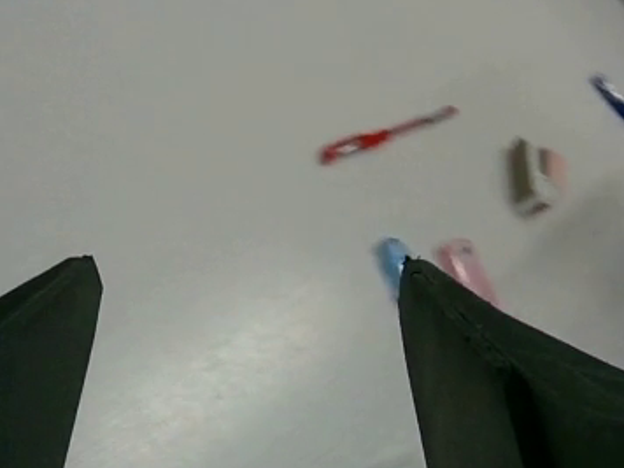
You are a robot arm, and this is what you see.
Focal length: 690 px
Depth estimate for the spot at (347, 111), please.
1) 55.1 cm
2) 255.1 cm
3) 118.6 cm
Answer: 1)
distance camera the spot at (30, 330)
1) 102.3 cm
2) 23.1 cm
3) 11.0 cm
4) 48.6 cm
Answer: 3)
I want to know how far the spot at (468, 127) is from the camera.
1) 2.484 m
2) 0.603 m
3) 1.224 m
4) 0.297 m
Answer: 2)
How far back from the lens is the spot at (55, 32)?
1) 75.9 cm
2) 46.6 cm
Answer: 2)
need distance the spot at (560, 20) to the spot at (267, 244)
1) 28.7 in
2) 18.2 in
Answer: 2)
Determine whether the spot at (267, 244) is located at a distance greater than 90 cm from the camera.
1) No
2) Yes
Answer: 1)
